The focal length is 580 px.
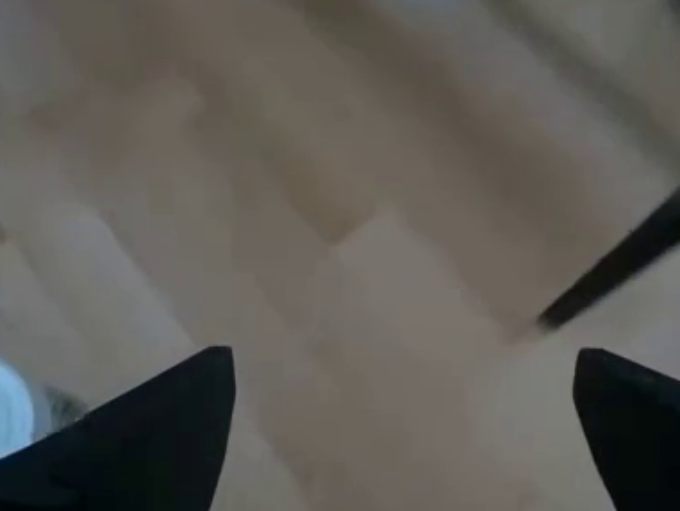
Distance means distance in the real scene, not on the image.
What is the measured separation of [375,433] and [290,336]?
65 millimetres

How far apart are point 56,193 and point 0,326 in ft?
0.250

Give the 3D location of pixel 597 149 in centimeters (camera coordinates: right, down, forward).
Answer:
(15.9, -6.5, 35.5)

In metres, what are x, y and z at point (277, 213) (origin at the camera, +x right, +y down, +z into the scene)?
(-0.035, -0.023, 0.324)

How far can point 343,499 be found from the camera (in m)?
0.270

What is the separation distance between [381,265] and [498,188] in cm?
8.7

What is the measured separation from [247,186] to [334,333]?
0.097 m

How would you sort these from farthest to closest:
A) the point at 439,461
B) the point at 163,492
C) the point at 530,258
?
the point at 530,258, the point at 439,461, the point at 163,492

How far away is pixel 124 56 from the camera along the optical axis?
0.356m

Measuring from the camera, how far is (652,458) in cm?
8.0

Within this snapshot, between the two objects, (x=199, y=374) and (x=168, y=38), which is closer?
(x=199, y=374)

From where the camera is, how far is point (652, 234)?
0.686 feet

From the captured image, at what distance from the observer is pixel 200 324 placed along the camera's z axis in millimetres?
298

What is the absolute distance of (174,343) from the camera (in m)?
0.293

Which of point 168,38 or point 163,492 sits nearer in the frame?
point 163,492

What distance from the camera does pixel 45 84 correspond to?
345 millimetres

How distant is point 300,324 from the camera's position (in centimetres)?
30.1

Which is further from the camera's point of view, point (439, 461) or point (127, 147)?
point (127, 147)

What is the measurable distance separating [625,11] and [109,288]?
26.2 cm

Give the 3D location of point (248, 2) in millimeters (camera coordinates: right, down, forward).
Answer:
(-59, -163, 378)

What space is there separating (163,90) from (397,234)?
0.539 feet

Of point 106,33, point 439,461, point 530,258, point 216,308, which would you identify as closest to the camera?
point 439,461

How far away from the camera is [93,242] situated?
0.310 metres
